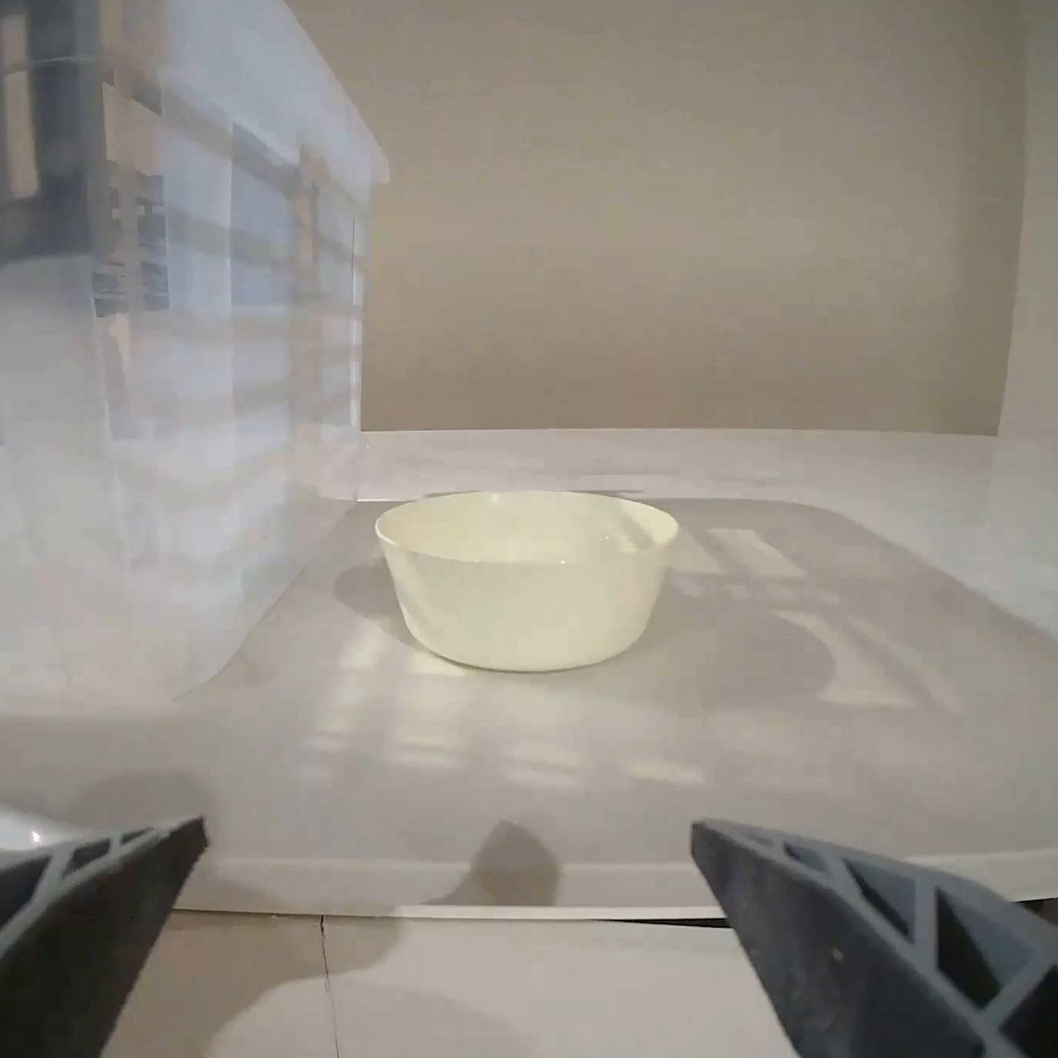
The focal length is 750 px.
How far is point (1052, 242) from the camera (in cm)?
93.8
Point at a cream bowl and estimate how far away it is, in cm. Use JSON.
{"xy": [506, 581], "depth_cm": 25.2}
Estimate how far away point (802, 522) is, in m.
0.489
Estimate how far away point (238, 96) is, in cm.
23.3
